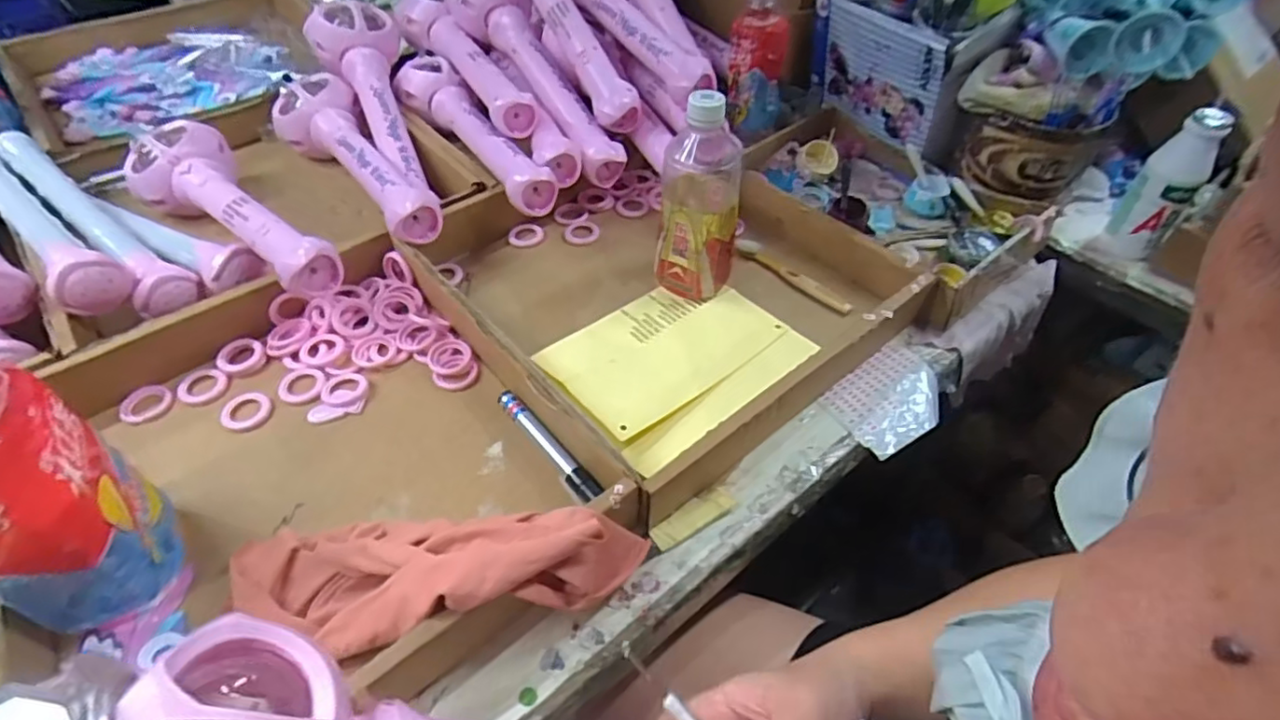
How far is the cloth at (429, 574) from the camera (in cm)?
40.1
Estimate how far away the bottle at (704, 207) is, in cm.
57.0
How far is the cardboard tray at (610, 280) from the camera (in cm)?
60.9
